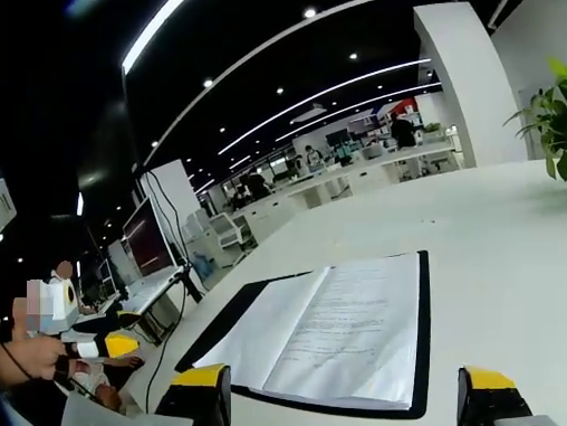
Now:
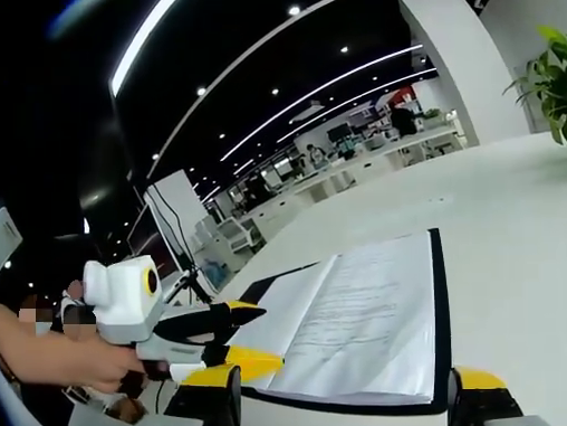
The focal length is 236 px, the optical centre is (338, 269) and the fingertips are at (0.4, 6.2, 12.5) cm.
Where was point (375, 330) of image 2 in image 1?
[364, 342]
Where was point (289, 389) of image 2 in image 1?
[283, 390]
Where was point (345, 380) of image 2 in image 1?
[335, 385]
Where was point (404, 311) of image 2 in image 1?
[390, 327]
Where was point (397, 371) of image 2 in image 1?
[382, 380]
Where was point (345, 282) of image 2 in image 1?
[337, 295]
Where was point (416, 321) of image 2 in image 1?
[401, 337]
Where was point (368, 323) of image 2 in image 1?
[358, 336]
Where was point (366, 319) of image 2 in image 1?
[356, 331]
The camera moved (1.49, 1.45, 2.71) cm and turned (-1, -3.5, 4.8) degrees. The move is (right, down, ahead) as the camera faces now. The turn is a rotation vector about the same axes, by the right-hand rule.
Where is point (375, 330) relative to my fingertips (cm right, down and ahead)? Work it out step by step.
Same point in image 1: (364, 342)
Lens distortion: small
Corrected for the turn = (364, 342) rotated by (1, 3.5, -4.8) degrees = (384, 335)
Parallax in x = 384 - 375 = 9 px, too small to triangulate
Depth ~ 24.9 cm
Right of the camera ~ 4.0 cm
Down from the camera ~ 6.7 cm
Offset = (right, down, depth) - fingertips = (4.0, 6.7, 24.9) - (0.4, 6.2, 12.5) = (3.6, 0.5, 12.4) cm
Between the fingers? no
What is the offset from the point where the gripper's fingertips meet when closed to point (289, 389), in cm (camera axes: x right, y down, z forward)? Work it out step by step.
Same point in image 1: (283, 390)
Lens distortion: noticeable, but triangulation still works here
Corrected for the turn = (283, 390) rotated by (1, 3.5, -4.8) degrees = (308, 387)
Parallax in x = 308 - 289 = 19 px
Pixels from centre = 308 - 338 = -30 px
Depth = (focal length * move right - pixels from centre * move ahead) / parallax = (236 * 1.49 - (-30) * 2.71) / 19 = (351.64 - (-81.3)) / 19 = 432.94 / 19 = 22.8 cm
Right of the camera ~ -5.3 cm
Down from the camera ~ 13.0 cm
Offset = (right, down, depth) - fingertips = (-5.3, 13.0, 22.8) - (0.4, 6.2, 12.5) = (-5.7, 6.8, 10.3) cm
Between the fingers? no
